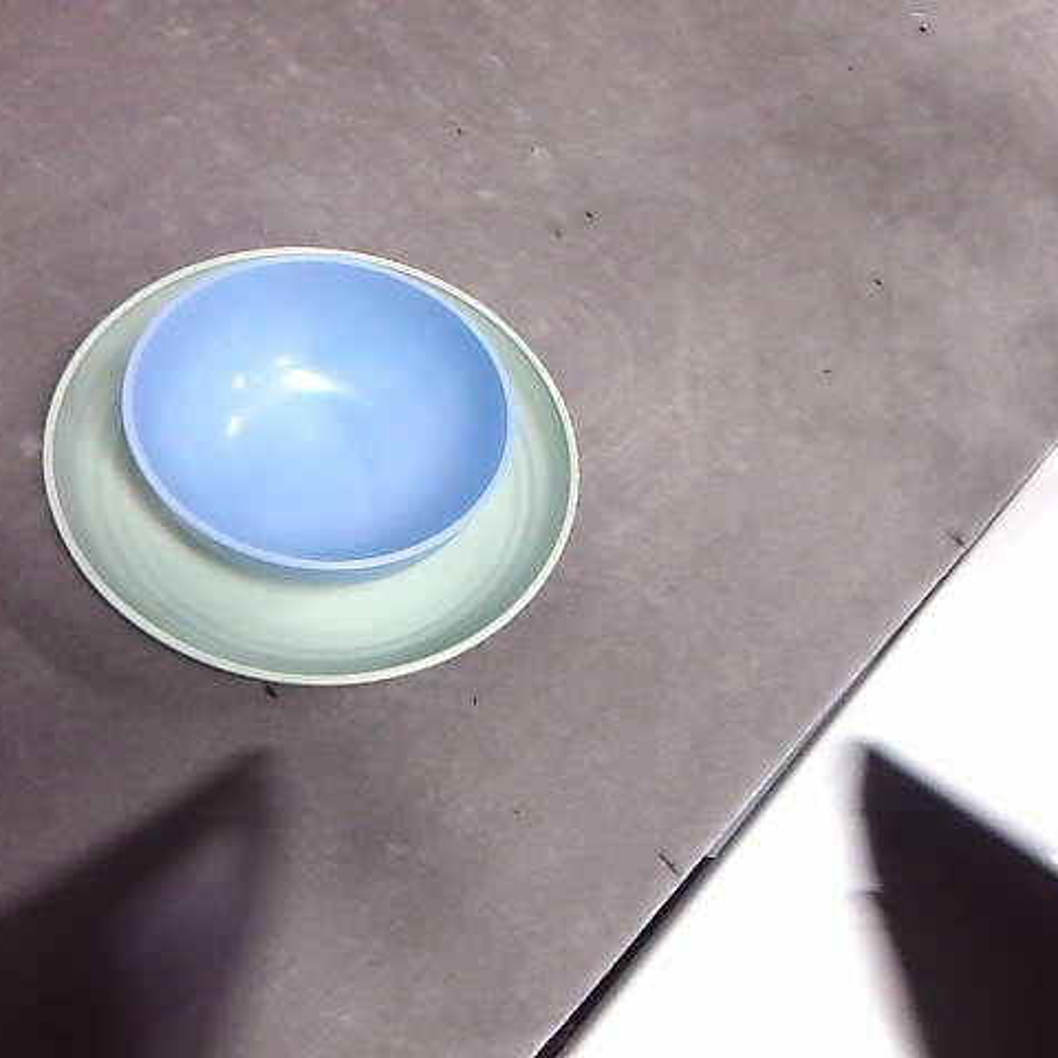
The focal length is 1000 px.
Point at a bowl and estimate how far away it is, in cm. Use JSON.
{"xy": [316, 406], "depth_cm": 41.2}
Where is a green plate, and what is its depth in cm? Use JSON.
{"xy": [247, 622], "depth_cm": 36.3}
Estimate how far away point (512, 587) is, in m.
0.388
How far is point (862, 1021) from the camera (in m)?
0.356
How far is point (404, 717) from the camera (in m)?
0.371
